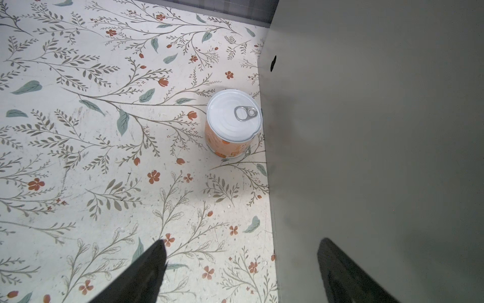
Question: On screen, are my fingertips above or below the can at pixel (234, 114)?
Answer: Below

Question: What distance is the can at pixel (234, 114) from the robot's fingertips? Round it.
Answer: Around 0.16 m

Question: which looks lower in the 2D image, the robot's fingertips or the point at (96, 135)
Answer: The robot's fingertips

